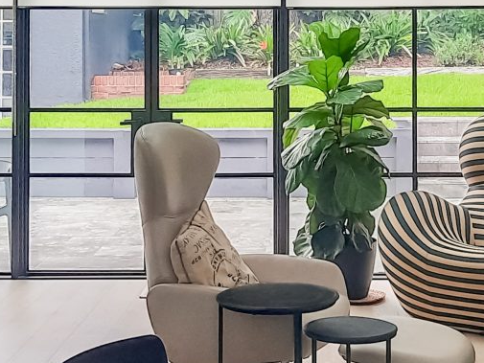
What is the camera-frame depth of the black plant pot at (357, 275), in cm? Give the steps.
Edge pixels: (350, 242), (350, 301)
Real size parallel to the image plane: about 35.8 cm
Size in the image = 301 - 242 = 59 px
Focal length: about 1050 px
Depth = focal length * real size / size in the image = 1050 * 35.8 / 59 = 637.1 cm
